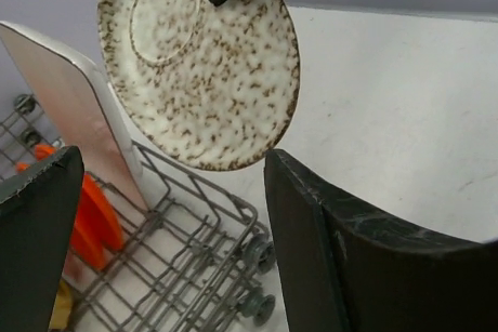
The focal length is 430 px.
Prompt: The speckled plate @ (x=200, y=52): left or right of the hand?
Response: Right!

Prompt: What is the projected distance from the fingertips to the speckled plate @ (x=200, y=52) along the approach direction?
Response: 9.3 centimeters in the pointing direction.

